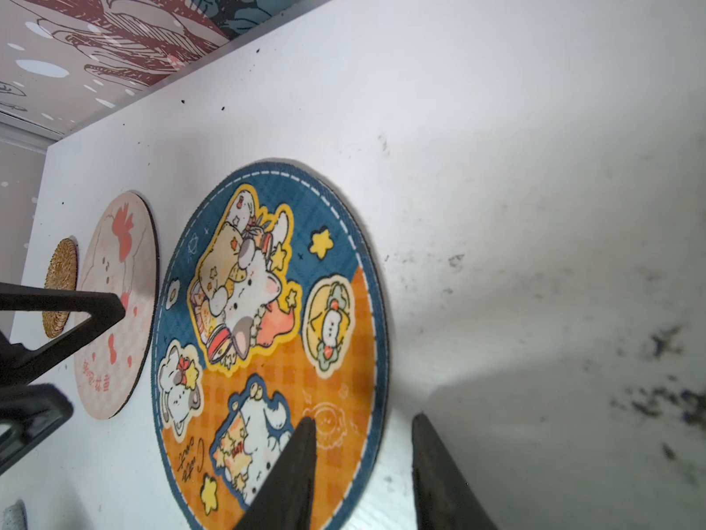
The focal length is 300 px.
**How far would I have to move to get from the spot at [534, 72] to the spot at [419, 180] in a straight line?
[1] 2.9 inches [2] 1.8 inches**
2

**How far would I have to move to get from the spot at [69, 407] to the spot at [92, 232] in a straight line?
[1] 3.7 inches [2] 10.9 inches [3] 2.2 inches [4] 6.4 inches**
2

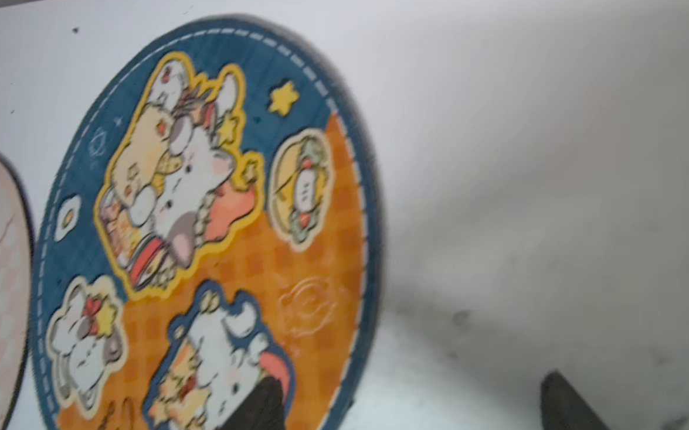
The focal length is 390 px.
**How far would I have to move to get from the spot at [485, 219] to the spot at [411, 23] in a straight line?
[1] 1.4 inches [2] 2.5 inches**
2

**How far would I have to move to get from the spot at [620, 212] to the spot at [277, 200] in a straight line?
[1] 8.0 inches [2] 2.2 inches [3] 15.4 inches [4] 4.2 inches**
4

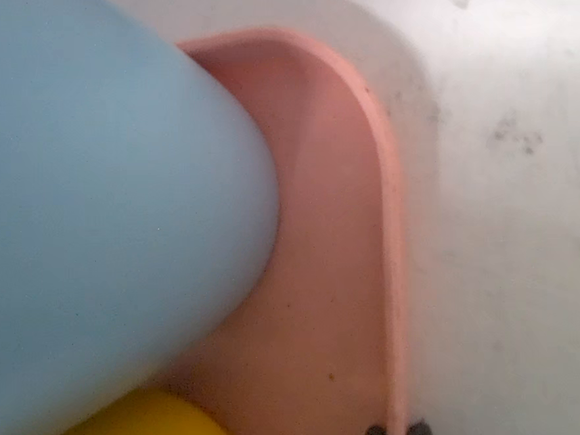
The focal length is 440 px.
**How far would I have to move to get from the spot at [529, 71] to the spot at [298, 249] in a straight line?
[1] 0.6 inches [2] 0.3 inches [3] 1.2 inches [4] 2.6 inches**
4

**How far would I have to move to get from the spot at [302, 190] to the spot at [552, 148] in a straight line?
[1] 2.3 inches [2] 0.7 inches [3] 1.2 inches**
1

